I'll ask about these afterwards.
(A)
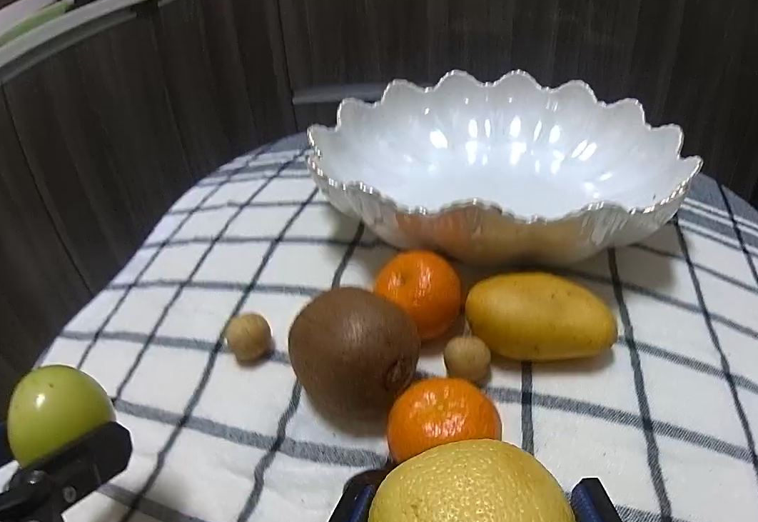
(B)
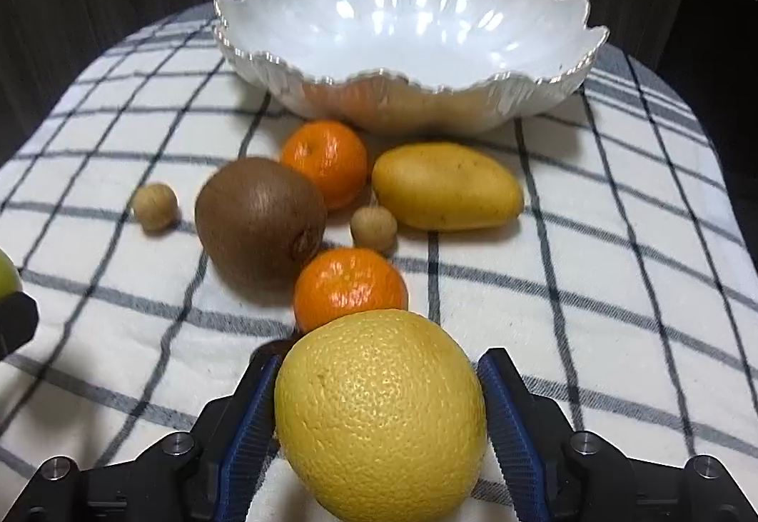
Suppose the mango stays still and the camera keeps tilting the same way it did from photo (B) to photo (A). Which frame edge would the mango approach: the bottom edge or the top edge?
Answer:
The bottom edge
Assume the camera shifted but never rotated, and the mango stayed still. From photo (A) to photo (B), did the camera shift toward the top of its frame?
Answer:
No
